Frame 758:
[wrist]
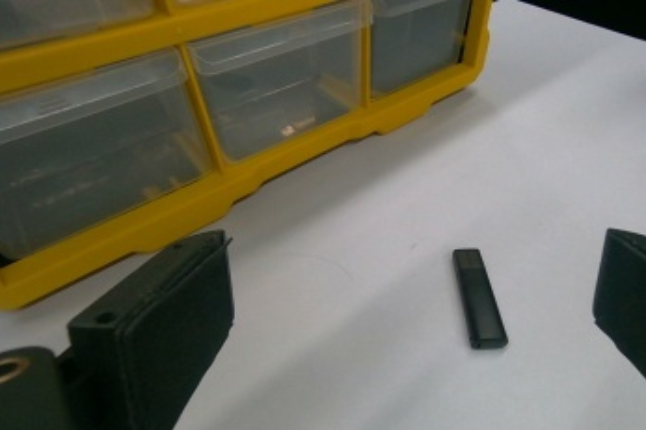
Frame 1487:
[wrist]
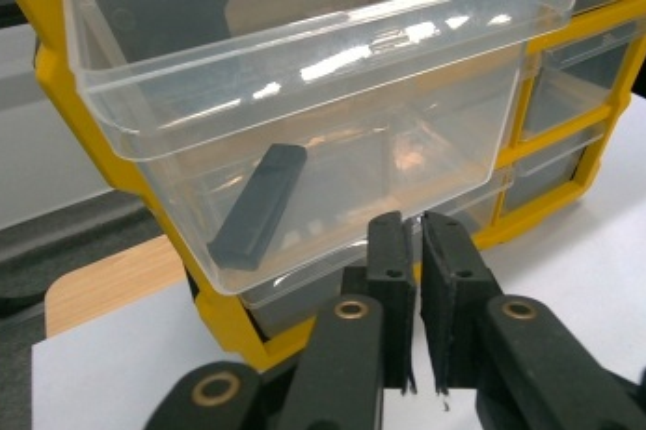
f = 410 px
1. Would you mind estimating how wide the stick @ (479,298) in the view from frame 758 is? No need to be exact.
17 mm
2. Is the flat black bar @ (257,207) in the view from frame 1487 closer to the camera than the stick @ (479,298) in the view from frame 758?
yep
